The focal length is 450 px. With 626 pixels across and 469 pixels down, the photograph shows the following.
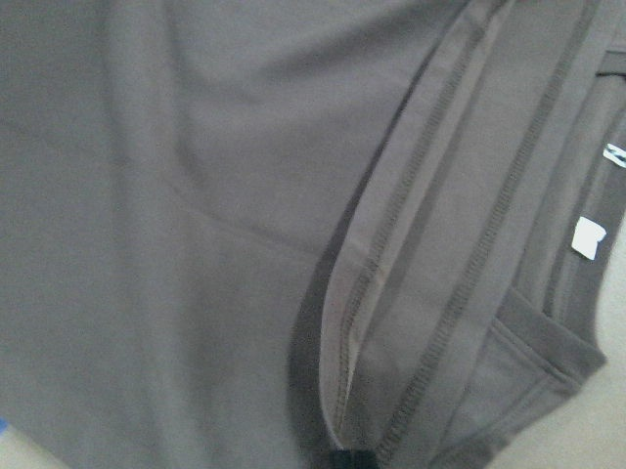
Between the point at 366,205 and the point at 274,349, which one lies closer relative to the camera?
the point at 274,349

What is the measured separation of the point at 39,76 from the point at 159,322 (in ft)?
0.509

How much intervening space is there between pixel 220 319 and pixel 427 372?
0.097 m

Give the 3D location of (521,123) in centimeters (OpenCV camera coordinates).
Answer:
(11.4, -6.0, 24.9)

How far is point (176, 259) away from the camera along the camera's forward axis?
0.215 m

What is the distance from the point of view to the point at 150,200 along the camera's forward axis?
0.225 meters

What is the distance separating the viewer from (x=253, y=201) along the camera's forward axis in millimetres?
227

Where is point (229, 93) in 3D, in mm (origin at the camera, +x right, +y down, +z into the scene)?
(-47, -77, 248)

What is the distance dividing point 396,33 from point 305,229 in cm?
13.5

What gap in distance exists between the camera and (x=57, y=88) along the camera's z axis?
244mm

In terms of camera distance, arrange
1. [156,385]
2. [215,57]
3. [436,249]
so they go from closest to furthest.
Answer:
[156,385], [436,249], [215,57]

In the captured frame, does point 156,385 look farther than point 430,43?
No

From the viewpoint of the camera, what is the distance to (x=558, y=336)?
0.690 feet

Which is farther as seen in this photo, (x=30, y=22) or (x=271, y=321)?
(x=30, y=22)

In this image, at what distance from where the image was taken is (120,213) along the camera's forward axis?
0.728 ft

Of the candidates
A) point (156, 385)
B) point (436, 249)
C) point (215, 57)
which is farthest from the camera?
point (215, 57)

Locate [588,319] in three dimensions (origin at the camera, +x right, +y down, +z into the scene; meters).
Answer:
(0.130, 0.041, 0.214)

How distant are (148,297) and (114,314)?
0.016 meters

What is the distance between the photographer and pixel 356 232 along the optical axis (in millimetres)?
220

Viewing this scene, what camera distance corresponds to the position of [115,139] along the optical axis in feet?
0.773

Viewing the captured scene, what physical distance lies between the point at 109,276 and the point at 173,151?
70mm

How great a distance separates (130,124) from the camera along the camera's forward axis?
23.9 cm

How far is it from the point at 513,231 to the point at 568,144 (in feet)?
0.210
